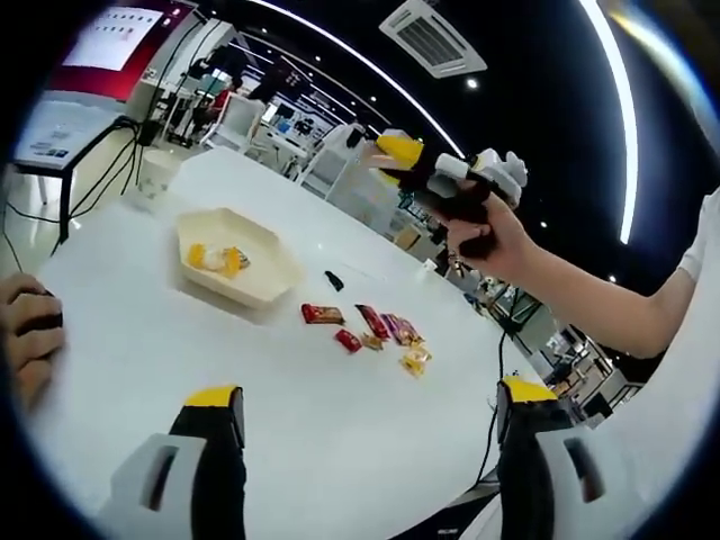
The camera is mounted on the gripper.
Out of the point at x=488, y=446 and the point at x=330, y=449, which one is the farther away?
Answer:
the point at x=488, y=446
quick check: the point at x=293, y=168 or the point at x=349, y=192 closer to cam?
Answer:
the point at x=349, y=192
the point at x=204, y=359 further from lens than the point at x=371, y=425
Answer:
no
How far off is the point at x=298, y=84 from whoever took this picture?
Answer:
201.5 centimeters
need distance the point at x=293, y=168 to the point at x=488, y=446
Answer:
295.2 centimeters
